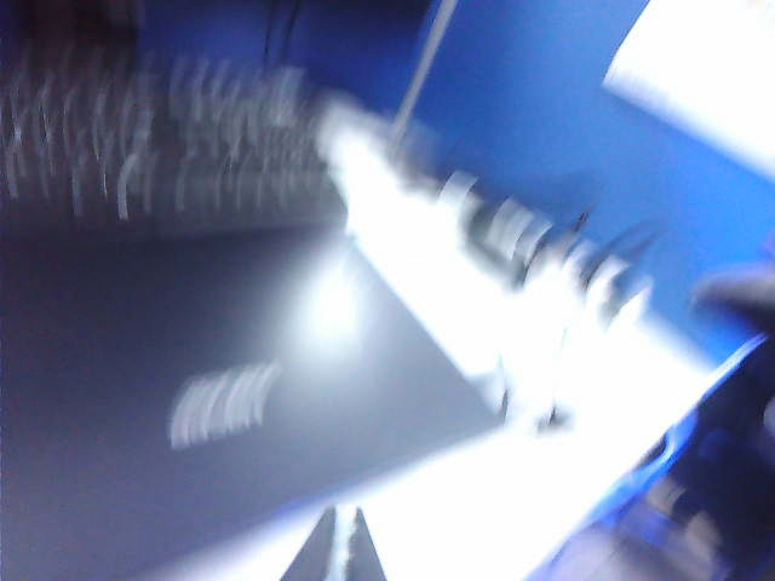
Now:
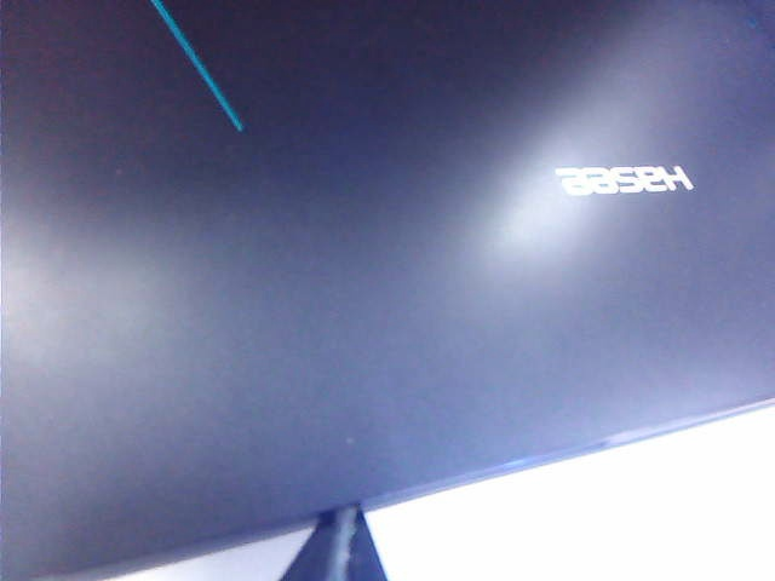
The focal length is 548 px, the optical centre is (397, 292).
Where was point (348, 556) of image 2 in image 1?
on the gripper
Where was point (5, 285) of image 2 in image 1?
out of view
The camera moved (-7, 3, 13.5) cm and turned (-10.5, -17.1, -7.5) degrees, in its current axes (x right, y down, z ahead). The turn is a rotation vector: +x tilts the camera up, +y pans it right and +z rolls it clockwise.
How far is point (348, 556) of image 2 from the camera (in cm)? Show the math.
Match in image 1: it moves with the camera, so can't triangulate
Estimated depth ≈ 7.9 cm
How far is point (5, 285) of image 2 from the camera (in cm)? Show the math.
Match in image 1: out of view, so can't triangulate
Estimated depth ≈ 10.9 cm
